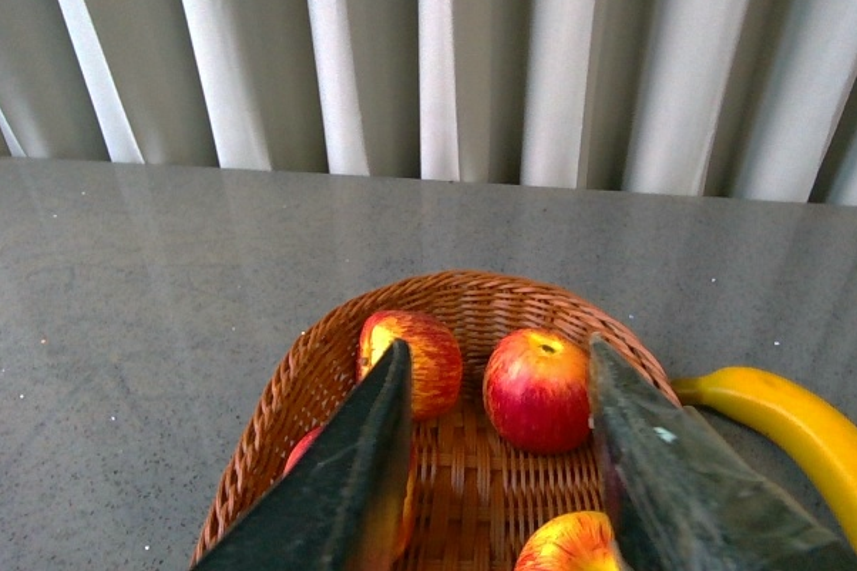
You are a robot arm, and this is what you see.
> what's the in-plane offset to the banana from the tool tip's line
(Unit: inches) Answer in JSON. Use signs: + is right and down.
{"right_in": 8.8, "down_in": 8.1}
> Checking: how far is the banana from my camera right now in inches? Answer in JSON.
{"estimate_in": 12.5}
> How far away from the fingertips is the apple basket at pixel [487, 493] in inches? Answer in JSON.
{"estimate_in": 10.1}
